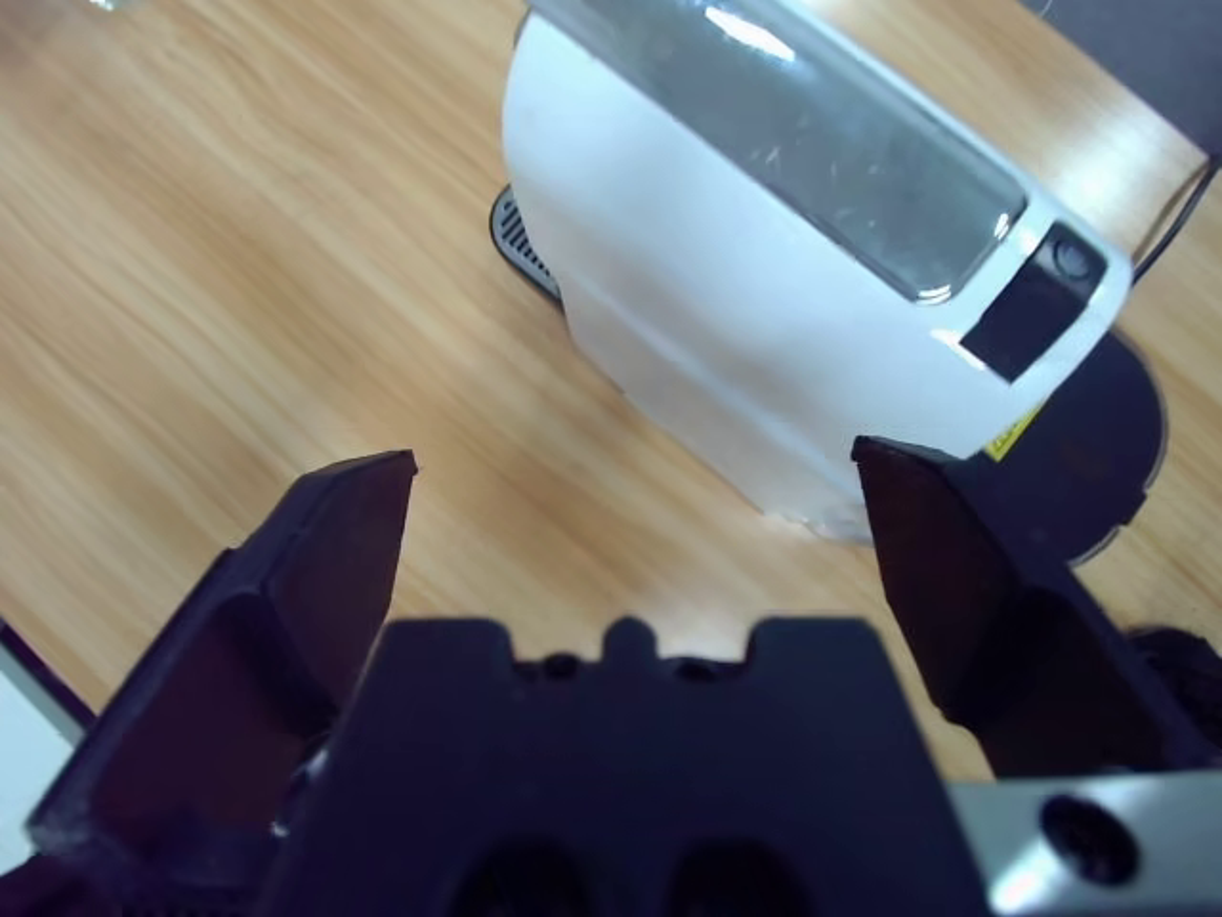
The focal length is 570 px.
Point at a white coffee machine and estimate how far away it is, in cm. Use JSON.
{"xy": [766, 289], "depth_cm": 17.7}
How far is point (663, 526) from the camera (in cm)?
37.1
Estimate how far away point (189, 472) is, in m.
0.37
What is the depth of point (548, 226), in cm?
22.9
